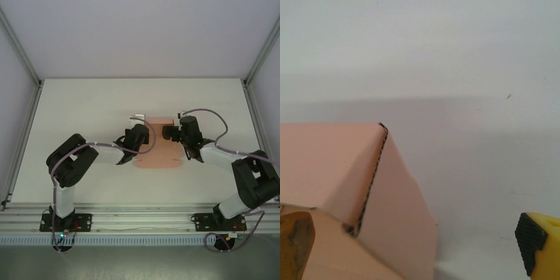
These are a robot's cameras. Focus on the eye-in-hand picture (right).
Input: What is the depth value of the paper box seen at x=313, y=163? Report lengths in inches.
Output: 3 inches
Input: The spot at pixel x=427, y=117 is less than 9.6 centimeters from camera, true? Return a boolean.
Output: False
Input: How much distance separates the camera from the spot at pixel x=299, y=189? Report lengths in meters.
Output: 0.07 meters
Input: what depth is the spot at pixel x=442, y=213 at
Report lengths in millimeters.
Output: 174 millimeters
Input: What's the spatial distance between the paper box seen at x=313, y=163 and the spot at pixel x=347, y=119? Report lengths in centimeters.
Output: 16 centimeters
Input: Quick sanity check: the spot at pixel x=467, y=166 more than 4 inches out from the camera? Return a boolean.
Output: True
